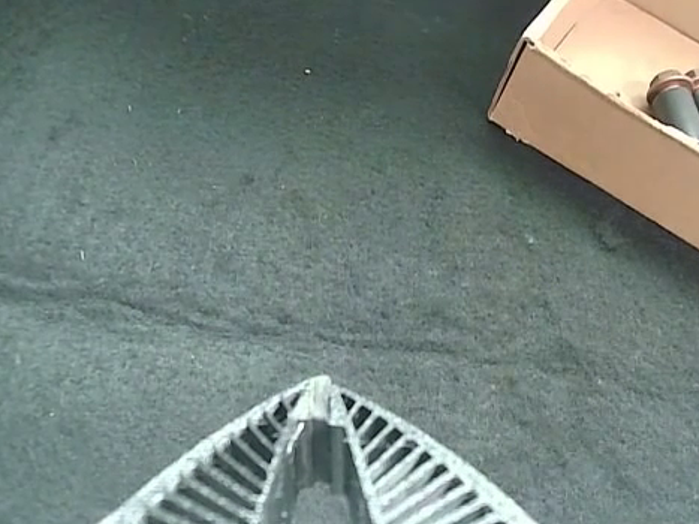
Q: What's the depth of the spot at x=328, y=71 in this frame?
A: about 0.291 metres
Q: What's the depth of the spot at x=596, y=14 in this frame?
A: about 0.355 metres
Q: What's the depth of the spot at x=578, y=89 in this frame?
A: about 0.260 metres
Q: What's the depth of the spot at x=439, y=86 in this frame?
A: about 0.304 metres
